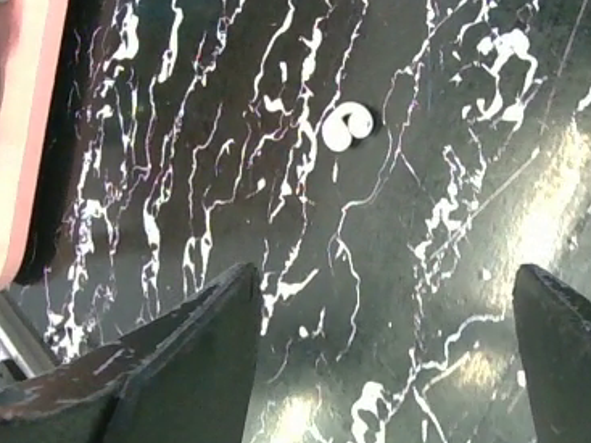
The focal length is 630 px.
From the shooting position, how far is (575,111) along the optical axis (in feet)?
0.804

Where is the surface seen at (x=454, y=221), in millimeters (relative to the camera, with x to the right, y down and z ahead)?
(75, 0, 291)

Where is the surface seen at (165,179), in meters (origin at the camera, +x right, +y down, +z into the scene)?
(-0.089, -0.030, 0.455)

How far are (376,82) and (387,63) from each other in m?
0.012

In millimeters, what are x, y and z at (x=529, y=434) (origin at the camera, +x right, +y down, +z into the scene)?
(104, 95, 273)

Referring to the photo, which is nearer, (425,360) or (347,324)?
(425,360)

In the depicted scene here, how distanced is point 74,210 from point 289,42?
27.5 centimetres

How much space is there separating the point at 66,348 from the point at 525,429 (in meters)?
0.423

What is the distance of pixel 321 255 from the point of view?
1.164 feet

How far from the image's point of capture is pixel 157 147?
18.03 inches

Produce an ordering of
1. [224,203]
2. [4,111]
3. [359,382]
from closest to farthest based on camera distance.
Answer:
[359,382]
[224,203]
[4,111]

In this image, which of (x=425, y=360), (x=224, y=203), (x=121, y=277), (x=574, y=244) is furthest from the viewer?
(x=121, y=277)

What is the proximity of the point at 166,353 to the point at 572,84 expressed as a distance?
0.214m

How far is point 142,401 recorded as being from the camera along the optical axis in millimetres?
82

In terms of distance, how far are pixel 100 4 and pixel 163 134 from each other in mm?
128

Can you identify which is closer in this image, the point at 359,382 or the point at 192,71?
the point at 359,382

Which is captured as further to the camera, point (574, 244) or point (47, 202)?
point (47, 202)

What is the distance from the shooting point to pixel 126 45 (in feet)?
1.563

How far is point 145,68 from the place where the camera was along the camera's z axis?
460 millimetres

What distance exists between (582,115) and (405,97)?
0.296 ft

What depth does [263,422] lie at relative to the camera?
0.401m

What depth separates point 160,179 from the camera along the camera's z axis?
0.458 meters

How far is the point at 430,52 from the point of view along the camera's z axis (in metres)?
0.293
